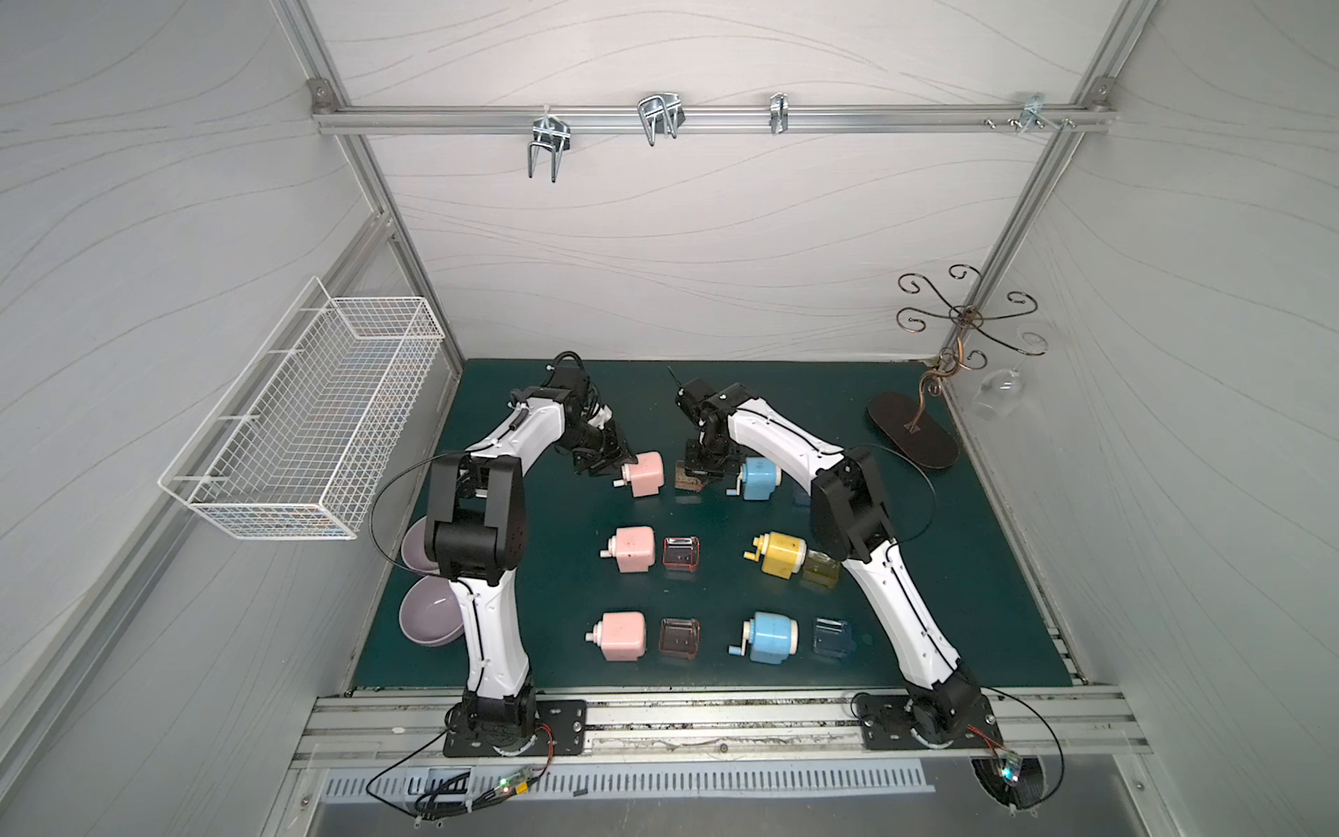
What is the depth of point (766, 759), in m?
0.730
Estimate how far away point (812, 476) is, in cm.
64.6
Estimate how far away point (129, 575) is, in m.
0.495
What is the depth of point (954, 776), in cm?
71.3
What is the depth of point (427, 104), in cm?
81.6
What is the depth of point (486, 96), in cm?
82.0
